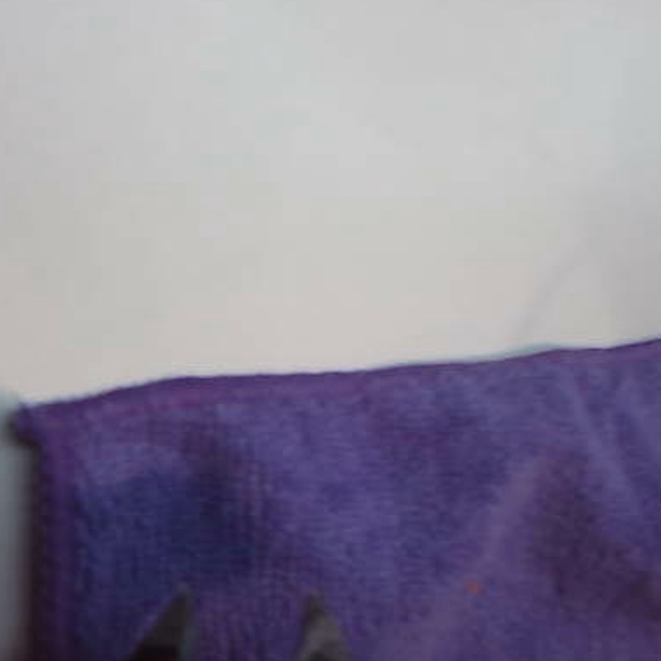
**Question:** What's the fingertip-to-target distance if the target is the cloth at (578, 533)? In centimetres, please.
**Answer:** The gap is 11.8 centimetres.

